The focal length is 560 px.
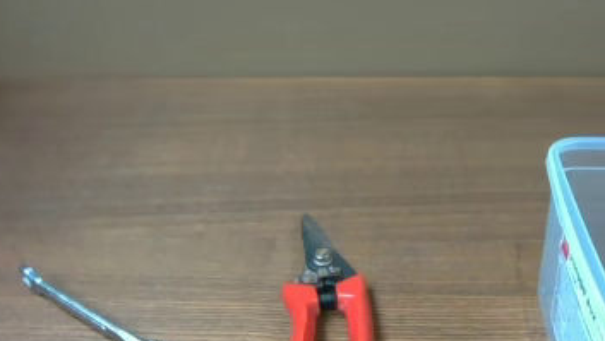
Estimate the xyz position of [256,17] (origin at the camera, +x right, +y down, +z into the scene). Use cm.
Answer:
(-4.7, -16.1, 61.8)

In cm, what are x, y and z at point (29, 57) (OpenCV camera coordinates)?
(-30.9, -12.7, 68.3)

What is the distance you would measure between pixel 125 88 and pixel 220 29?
0.123 m

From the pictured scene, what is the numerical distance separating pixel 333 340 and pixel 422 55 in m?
0.390

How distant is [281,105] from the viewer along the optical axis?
57.9cm

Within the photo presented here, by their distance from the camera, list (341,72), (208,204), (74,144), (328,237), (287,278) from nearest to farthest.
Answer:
(287,278) < (328,237) < (208,204) < (74,144) < (341,72)

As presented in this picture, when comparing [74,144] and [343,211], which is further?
[74,144]

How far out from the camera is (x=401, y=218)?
0.401m

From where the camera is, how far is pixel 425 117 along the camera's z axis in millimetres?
533

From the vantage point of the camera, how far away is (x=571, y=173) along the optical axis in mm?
270

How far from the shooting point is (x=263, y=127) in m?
0.542

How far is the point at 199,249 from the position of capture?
39.2 cm

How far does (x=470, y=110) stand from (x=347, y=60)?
15.8 centimetres

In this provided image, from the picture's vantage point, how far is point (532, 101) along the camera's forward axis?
0.543 meters

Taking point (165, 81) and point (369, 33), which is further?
point (165, 81)

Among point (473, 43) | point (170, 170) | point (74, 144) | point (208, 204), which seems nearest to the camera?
point (208, 204)

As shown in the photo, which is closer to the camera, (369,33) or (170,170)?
(170,170)

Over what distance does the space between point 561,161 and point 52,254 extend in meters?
0.338

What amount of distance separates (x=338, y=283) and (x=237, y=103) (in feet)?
1.003

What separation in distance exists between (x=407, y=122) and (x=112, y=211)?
0.269m

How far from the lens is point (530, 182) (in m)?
0.425

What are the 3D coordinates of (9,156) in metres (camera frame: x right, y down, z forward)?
(-0.262, -0.011, 0.531)

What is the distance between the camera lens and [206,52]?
0.647 metres
